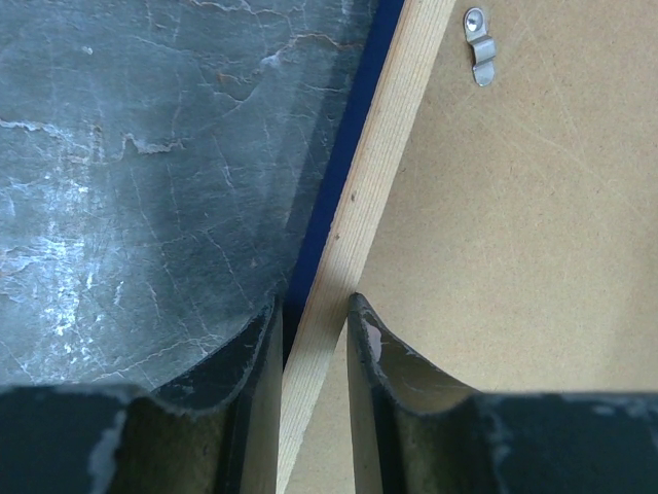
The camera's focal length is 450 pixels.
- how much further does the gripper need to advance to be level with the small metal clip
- Something like 5.5 cm.
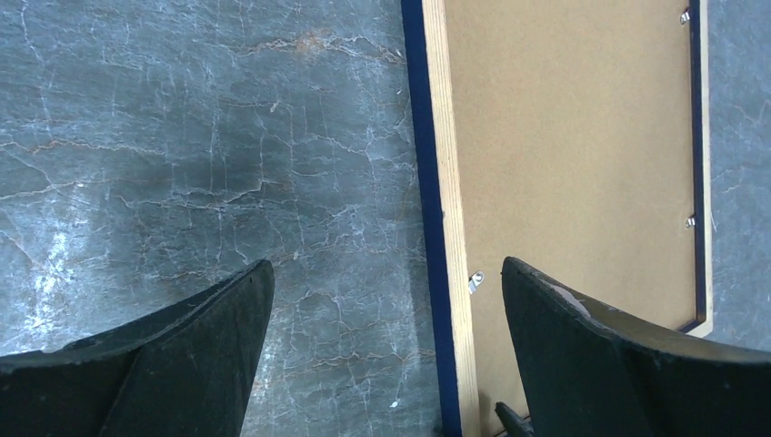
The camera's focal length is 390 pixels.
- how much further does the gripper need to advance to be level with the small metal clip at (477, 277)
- Something like 4.7 cm.
